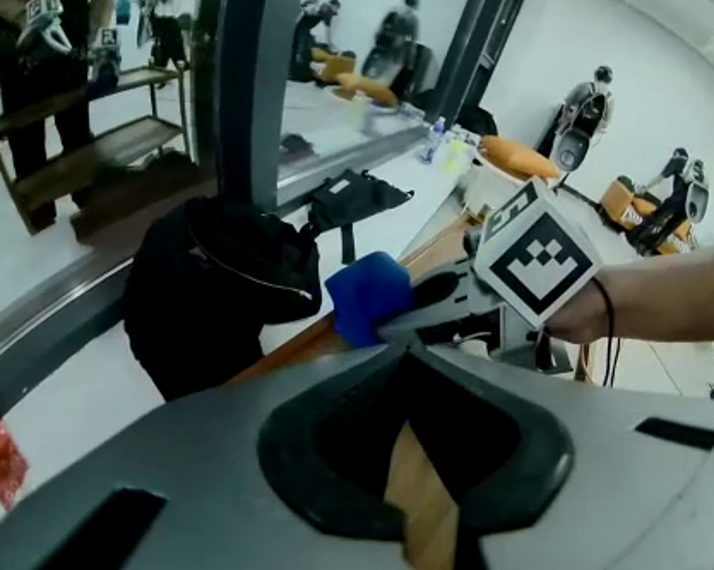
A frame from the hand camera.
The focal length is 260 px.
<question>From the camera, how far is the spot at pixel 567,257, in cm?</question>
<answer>12.8 cm.</answer>
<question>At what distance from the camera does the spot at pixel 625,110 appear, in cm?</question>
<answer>156.2 cm.</answer>
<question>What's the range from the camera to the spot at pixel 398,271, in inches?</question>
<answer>10.0 in.</answer>
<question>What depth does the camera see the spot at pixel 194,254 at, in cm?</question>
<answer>44.0 cm.</answer>
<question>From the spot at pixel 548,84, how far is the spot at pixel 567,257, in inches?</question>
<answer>122.8 in.</answer>
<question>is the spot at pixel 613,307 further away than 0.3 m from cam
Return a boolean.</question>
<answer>False</answer>
